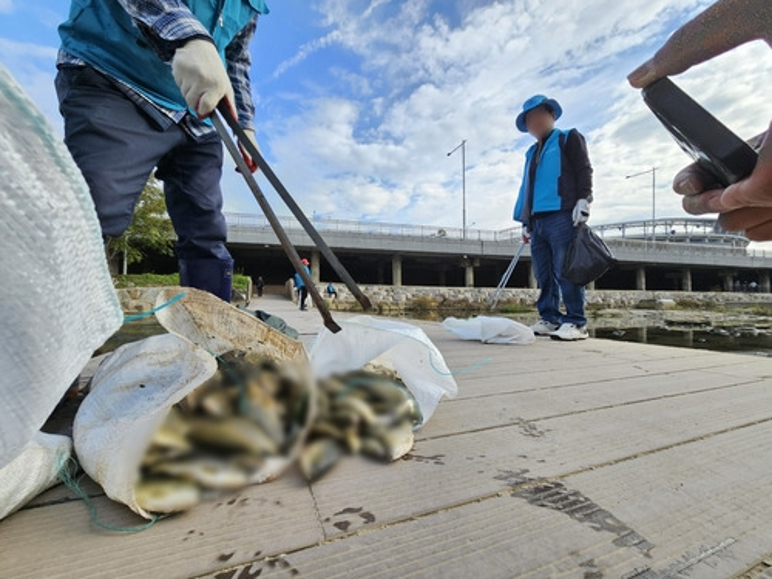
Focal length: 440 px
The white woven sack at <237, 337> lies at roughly 95.5 cm from the camera.
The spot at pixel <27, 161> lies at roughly 45.6 cm from the camera.
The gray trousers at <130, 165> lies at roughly 120.2 cm from the camera.
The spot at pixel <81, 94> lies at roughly 115.4 cm from the camera.
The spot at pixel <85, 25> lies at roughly 117.3 cm from the camera.
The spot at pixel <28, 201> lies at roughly 45.8 cm from the camera.
